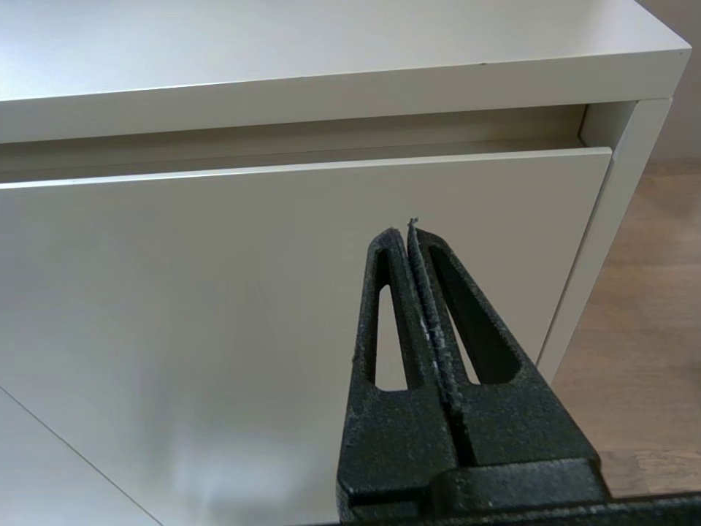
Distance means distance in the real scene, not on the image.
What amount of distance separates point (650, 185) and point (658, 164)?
4.74 inches

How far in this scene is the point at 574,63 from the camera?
24.0 centimetres

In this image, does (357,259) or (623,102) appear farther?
(357,259)

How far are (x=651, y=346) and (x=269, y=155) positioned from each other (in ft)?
3.769

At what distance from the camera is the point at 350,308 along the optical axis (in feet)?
1.280

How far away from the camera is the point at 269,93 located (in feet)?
0.828

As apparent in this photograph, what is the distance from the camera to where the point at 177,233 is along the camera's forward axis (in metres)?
0.333

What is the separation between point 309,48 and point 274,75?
29mm

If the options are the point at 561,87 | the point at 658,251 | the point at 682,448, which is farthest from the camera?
the point at 658,251

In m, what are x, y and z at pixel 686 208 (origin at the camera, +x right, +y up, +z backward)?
(1.010, 0.164, -1.408)

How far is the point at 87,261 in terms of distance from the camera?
345 mm

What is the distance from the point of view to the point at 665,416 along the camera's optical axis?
0.986 meters

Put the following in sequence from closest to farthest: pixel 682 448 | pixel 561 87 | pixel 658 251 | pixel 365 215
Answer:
1. pixel 561 87
2. pixel 365 215
3. pixel 682 448
4. pixel 658 251

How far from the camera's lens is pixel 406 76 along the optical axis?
9.72 inches

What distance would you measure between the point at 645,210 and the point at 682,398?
0.626 metres

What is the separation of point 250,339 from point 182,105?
0.734 feet

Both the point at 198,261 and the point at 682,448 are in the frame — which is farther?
the point at 682,448

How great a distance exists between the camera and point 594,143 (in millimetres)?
288

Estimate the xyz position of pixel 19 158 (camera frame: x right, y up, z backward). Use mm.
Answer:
(-208, 65, -287)

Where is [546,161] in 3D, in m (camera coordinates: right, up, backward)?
(0.116, 0.061, -0.280)

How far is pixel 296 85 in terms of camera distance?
0.249 meters

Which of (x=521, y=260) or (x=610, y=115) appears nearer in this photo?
(x=610, y=115)

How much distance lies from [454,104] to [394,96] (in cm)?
3.4
